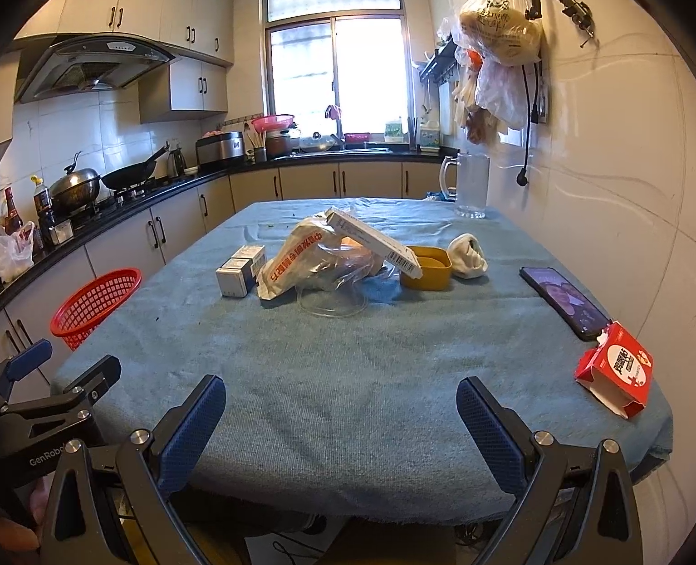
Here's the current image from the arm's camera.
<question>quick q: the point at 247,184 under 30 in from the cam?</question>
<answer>no</answer>
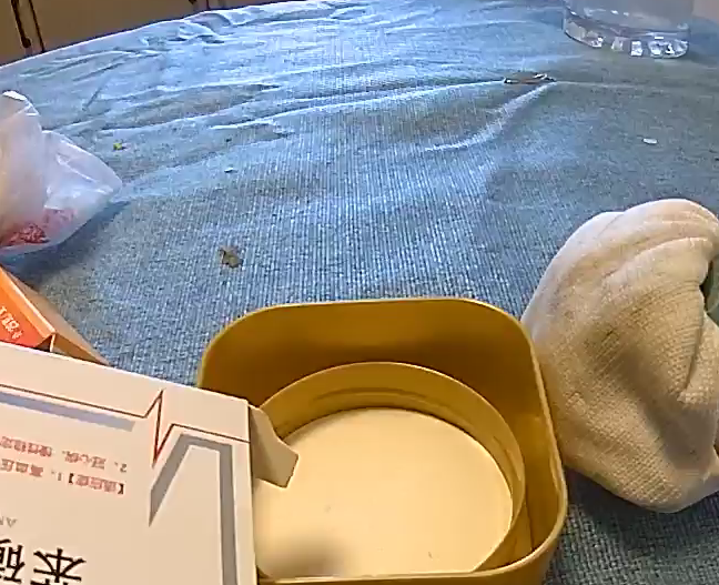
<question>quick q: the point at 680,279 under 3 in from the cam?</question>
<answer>no</answer>
